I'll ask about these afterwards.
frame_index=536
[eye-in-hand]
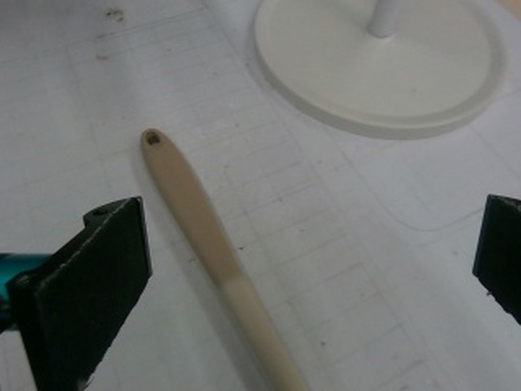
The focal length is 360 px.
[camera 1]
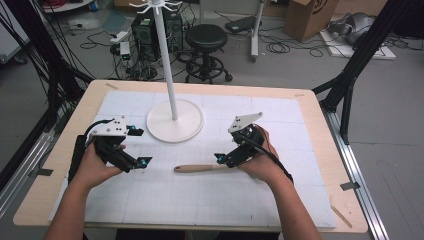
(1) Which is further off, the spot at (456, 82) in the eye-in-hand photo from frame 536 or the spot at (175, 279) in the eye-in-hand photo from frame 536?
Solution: The spot at (456, 82) in the eye-in-hand photo from frame 536, by depth.
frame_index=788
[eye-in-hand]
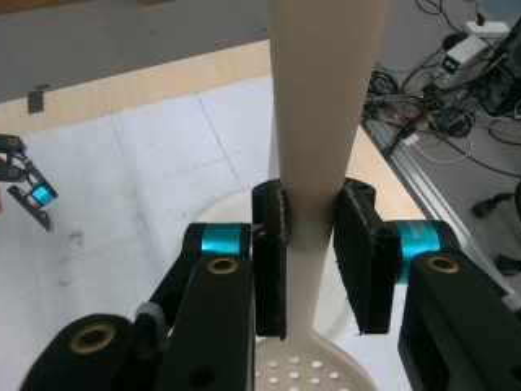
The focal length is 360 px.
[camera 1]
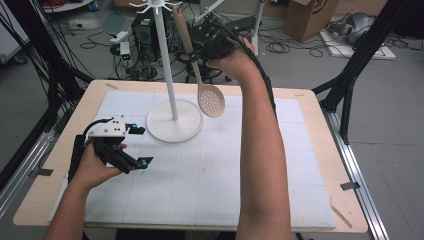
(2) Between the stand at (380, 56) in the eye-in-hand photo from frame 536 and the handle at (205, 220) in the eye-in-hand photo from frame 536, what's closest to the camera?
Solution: I'd say the handle.
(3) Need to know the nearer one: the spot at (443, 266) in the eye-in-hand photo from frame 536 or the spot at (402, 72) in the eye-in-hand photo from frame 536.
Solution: I'd say the spot at (443, 266) in the eye-in-hand photo from frame 536.
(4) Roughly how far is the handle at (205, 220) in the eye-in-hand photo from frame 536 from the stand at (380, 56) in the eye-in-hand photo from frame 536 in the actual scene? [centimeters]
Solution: They're about 19.2 cm apart.
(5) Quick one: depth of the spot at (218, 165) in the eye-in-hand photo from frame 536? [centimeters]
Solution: Estimated at 23.8 cm.
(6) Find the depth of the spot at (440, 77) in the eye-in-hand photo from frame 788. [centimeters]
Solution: 146.7 cm.
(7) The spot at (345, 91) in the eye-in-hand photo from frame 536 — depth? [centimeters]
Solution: The camera is 25.8 cm from the spot at (345, 91) in the eye-in-hand photo from frame 536.
